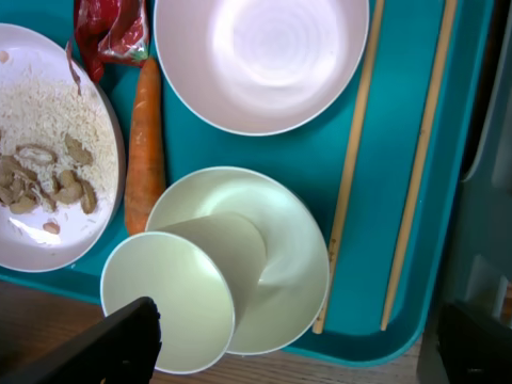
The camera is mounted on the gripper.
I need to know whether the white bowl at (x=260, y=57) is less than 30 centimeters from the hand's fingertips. yes
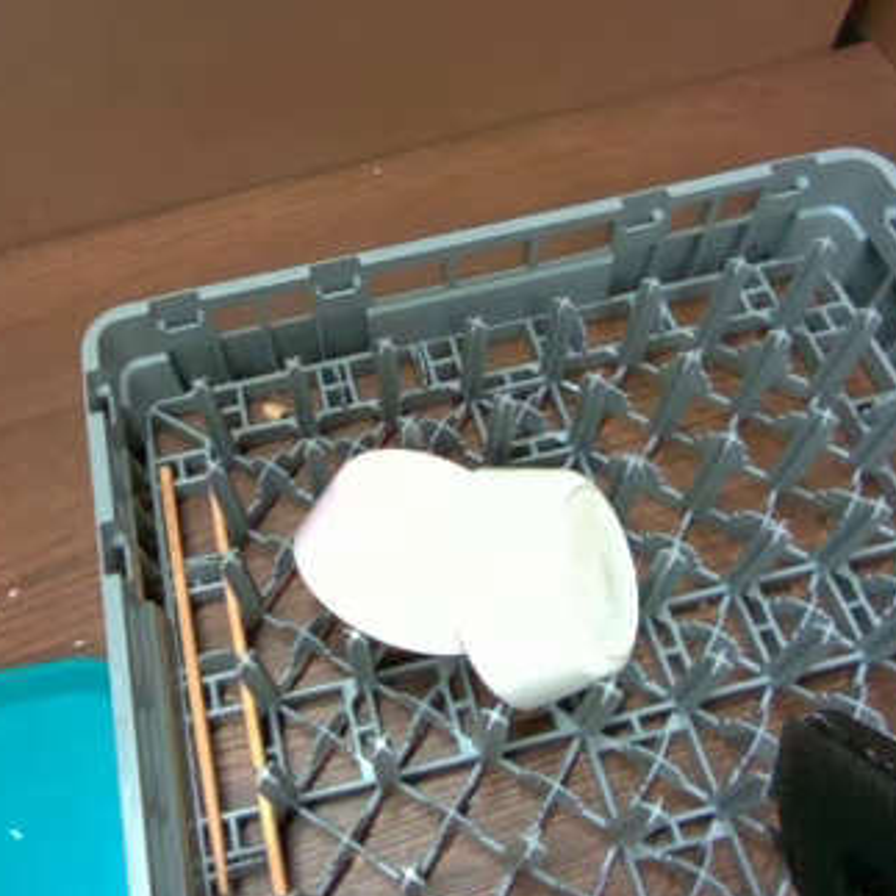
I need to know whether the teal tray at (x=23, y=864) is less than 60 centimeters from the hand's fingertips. yes
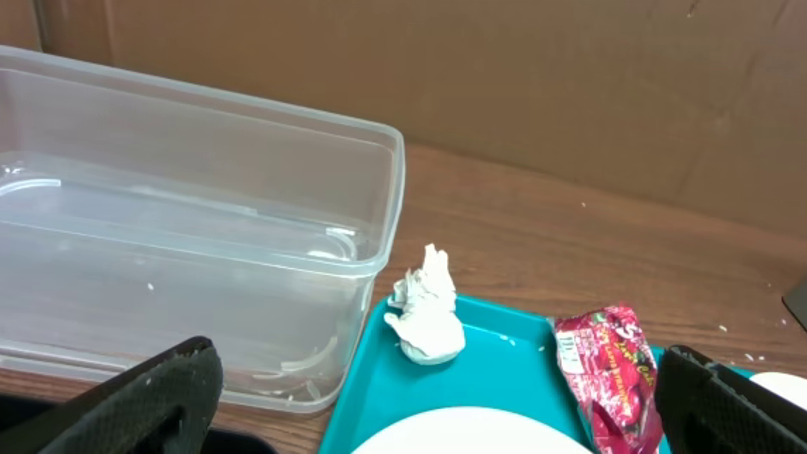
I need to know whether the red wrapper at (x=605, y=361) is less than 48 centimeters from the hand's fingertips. yes
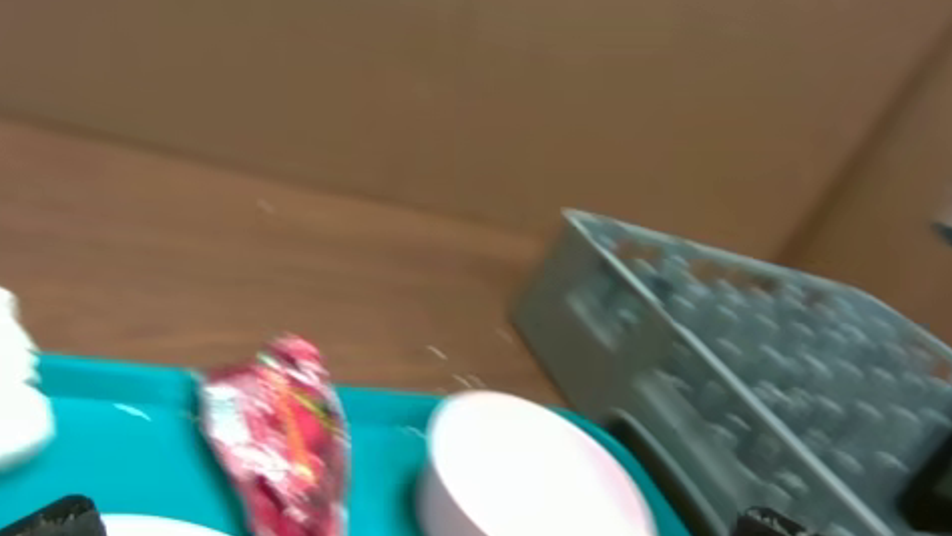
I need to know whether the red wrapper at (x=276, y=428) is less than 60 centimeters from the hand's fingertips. yes
